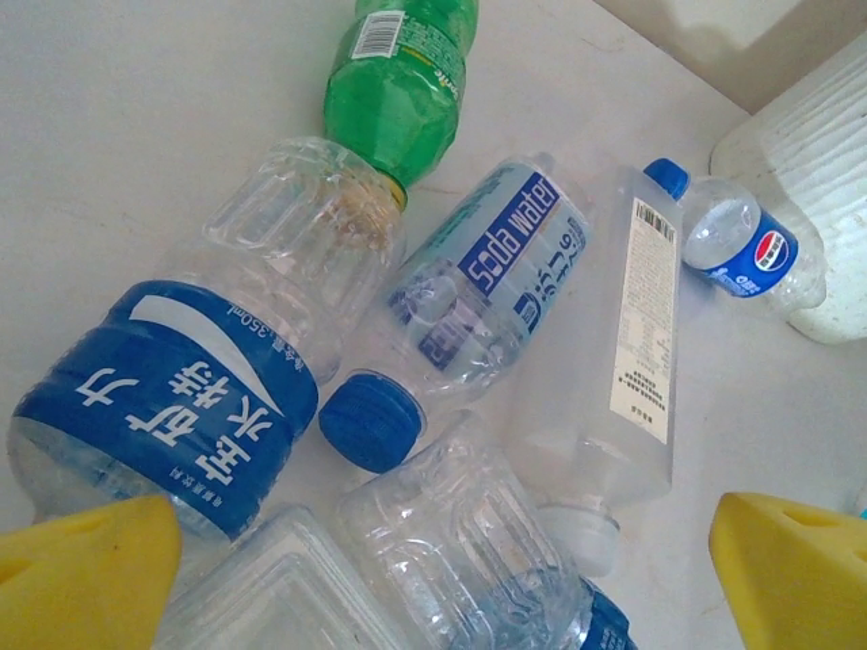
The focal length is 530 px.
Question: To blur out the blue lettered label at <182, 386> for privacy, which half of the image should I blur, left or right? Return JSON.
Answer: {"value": "left"}

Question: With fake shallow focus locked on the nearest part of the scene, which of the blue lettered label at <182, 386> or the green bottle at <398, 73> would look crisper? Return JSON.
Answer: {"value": "the blue lettered label"}

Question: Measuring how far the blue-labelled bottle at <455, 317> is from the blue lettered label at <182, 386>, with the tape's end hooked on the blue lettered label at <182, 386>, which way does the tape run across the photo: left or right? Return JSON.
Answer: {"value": "right"}

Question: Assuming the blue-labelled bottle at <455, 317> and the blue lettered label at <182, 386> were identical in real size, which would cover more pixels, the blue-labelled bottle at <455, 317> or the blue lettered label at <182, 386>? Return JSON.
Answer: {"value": "the blue lettered label"}

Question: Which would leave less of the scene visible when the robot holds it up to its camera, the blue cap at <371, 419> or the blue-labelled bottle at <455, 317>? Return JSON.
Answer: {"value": "the blue-labelled bottle"}

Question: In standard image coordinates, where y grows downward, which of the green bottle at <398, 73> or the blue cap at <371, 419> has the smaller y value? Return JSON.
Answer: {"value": "the green bottle"}

